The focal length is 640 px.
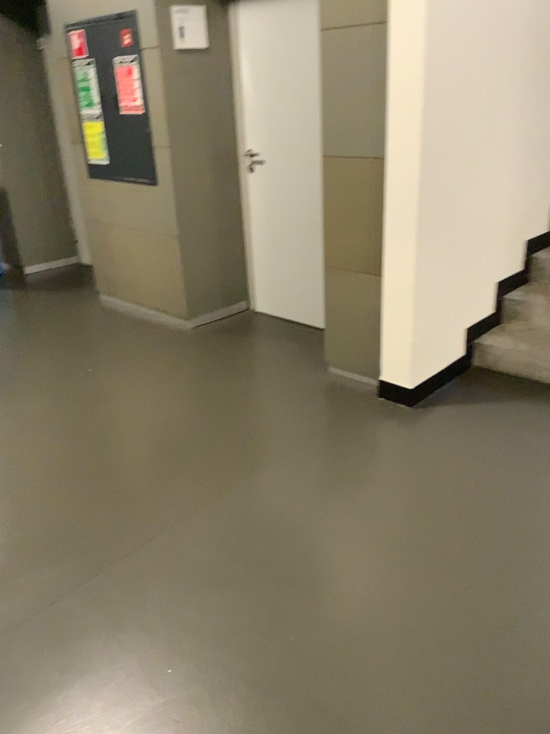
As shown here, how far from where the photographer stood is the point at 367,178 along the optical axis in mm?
2814

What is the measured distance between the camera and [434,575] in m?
1.96

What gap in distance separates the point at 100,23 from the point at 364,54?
77.1 inches

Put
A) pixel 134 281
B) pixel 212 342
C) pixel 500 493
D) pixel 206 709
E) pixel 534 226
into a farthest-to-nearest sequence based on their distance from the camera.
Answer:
1. pixel 134 281
2. pixel 212 342
3. pixel 534 226
4. pixel 500 493
5. pixel 206 709

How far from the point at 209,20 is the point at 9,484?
2.64 m

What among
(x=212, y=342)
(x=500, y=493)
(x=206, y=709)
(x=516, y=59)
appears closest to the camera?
(x=206, y=709)

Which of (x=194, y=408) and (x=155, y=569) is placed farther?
(x=194, y=408)

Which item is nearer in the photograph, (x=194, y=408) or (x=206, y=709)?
(x=206, y=709)

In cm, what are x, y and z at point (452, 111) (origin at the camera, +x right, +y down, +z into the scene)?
(69, -100, 250)

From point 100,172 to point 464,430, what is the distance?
296 centimetres

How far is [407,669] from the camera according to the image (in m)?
1.67

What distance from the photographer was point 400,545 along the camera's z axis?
2.09 metres

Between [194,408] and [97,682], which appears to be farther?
[194,408]

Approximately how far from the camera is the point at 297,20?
340cm

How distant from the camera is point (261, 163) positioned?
3.89 metres

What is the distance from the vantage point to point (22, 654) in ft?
5.78

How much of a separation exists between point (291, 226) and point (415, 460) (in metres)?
1.87

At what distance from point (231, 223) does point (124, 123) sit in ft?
2.92

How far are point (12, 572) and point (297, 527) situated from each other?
935 millimetres

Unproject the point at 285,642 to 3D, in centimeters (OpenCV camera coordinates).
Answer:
(3, 75, 177)

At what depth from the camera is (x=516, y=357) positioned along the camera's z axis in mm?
3118

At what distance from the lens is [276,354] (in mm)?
3595

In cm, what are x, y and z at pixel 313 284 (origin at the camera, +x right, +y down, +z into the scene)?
(23, -50, 389)
